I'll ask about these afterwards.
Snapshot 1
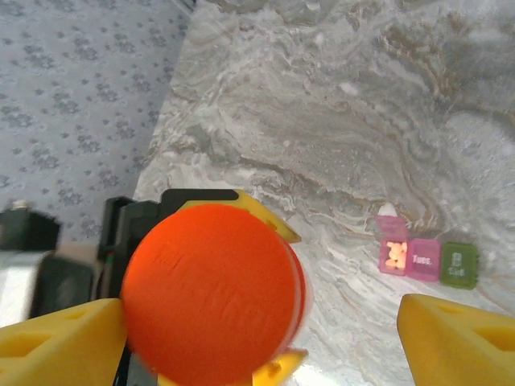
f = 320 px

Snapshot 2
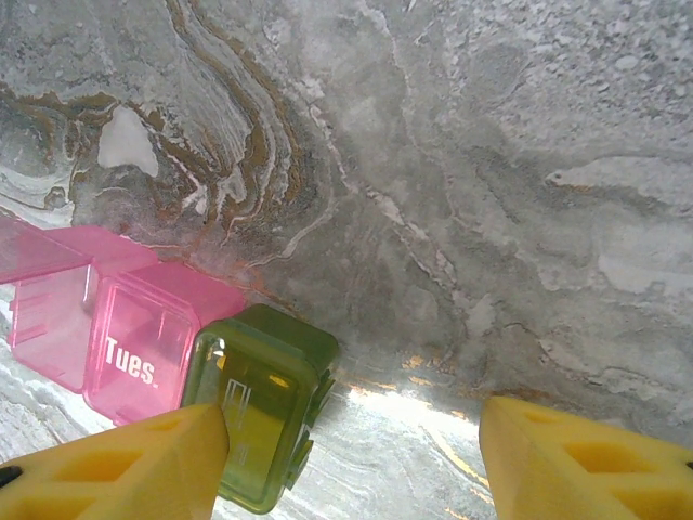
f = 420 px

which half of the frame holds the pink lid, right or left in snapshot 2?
left

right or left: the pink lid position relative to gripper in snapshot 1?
right

